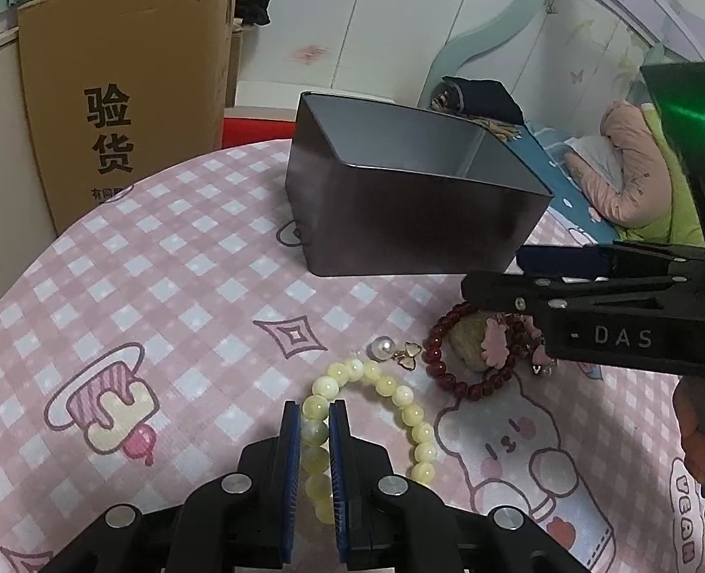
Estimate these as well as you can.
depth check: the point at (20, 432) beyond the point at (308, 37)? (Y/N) N
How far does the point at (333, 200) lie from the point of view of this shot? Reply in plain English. Maybe 6.7 inches.
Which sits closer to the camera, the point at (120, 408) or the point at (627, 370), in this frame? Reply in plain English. The nearer one is the point at (120, 408).
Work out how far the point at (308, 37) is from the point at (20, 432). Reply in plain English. Around 59.7 inches, point to point.
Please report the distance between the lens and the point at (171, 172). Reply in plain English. Maybe 9.4 inches.
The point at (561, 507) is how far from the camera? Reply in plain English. The depth is 5.7 inches.
